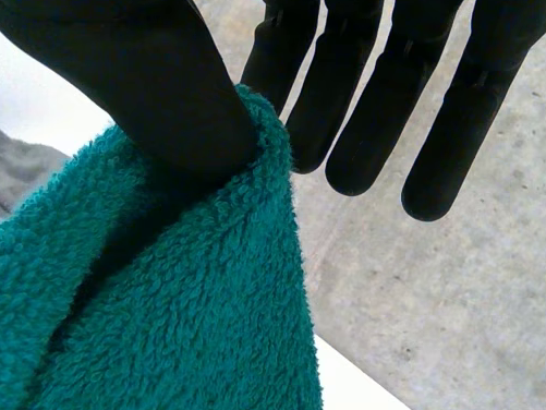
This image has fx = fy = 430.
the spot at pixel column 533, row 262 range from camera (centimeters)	60.3
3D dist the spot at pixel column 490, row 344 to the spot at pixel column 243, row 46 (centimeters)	69.4
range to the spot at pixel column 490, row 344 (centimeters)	62.6
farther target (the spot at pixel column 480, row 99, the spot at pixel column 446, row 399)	spot at pixel column 446, row 399
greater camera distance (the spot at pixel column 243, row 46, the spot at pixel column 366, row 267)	spot at pixel column 243, row 46
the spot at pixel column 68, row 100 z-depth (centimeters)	87.7
